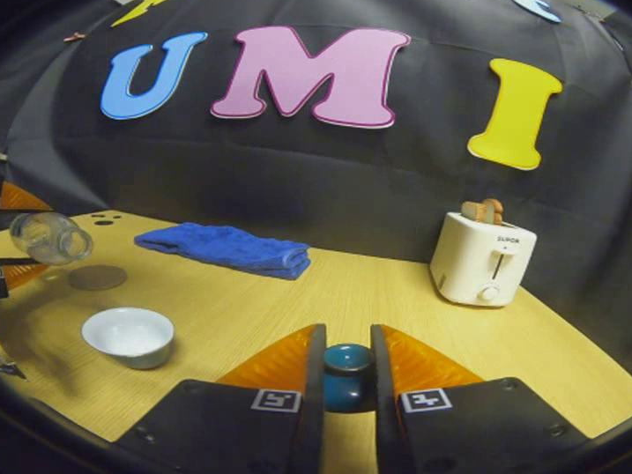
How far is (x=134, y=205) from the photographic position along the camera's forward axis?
735mm

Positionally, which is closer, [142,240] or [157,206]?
[142,240]

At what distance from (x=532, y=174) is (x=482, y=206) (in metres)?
0.248

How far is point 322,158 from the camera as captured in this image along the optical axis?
0.593 meters

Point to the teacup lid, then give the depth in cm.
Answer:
(346, 366), 11.0 cm

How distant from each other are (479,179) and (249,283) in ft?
1.743

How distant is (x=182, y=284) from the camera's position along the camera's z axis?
40.9 cm

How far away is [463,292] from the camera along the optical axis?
1.320 feet

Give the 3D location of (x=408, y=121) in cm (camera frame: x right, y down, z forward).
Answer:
(19.2, -28.0, 52.5)

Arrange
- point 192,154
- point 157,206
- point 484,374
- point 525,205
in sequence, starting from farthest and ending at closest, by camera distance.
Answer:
point 157,206 > point 192,154 > point 525,205 > point 484,374

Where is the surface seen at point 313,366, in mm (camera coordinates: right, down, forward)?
(-2, 57, 99)

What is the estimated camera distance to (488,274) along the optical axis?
37.3 centimetres

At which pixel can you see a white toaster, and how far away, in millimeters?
(482, 260), 370 millimeters

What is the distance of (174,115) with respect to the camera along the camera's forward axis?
60.6 centimetres

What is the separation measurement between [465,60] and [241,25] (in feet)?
1.873

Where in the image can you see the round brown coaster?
(96, 277)

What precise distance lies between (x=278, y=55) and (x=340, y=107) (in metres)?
0.222

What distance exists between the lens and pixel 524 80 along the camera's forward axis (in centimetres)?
41.1

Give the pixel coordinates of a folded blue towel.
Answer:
(226, 248)

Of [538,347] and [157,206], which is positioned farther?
[157,206]

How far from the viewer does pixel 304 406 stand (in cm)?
7.1
